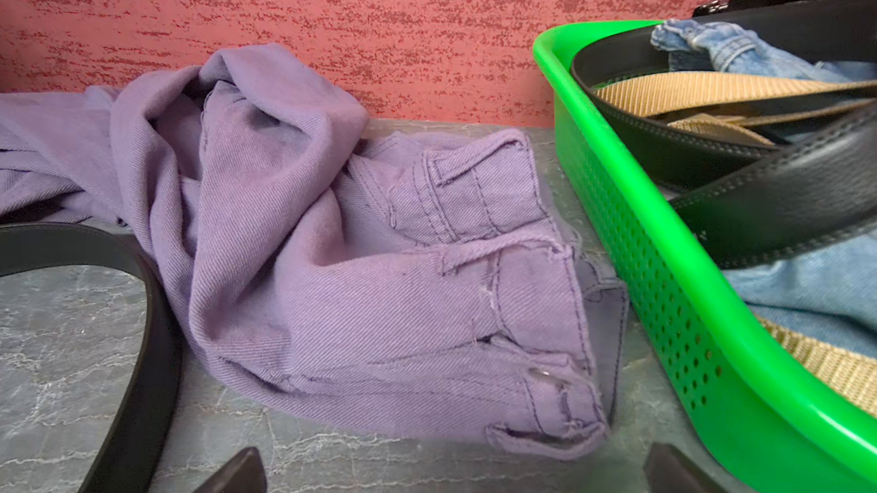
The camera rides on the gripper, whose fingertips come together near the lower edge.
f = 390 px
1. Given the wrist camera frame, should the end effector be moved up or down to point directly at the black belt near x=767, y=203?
up
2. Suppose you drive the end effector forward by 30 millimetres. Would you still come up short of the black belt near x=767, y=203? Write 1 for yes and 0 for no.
1
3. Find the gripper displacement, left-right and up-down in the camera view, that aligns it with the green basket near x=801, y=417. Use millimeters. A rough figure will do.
95 millimetres to the right and 3 millimetres up
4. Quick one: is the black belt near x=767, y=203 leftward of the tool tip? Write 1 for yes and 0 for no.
0
